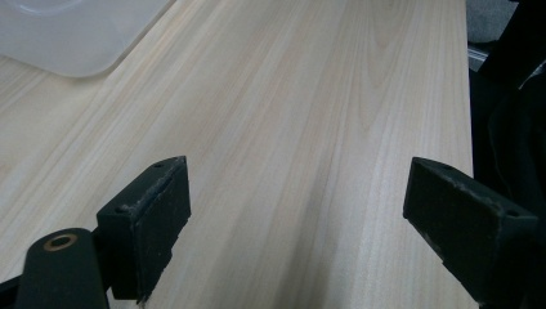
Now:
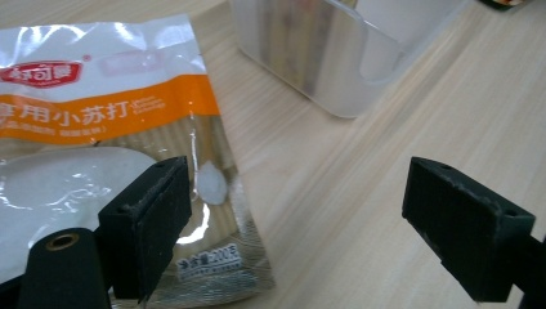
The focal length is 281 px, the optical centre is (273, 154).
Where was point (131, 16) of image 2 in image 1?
out of view
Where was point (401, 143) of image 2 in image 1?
[169, 87]
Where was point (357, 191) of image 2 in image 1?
[111, 160]
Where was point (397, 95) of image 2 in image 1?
[164, 36]
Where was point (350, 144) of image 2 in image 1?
[102, 107]
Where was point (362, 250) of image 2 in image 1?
hidden
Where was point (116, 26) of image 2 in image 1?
out of view
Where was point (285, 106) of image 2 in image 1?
[4, 83]
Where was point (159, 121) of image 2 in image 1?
out of view
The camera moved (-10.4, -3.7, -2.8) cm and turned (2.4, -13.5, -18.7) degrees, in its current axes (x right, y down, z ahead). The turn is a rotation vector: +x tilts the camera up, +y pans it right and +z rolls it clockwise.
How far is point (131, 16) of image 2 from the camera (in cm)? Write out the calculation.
Same point in image 1: out of view, so can't triangulate
Estimated depth: about 26.9 cm
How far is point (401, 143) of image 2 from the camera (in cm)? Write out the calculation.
Same point in image 1: (169, 87)
Lens distortion: small
Without the rotation = (169, 87) rotated by (-2.4, 13.5, 18.7) degrees = (262, 84)
Shift in x = 262 - 401 = -139 px
Pixels from centre = 262 - 273 = -11 px
Depth = (focal length * move right - pixels from centre * move ahead) / shift = (281 * (-10.4) - (-11) * (-2.8)) / (-139) = (-2922.4 - 30.8) / (-139) = -2953.2 / (-139) = 21.2 cm
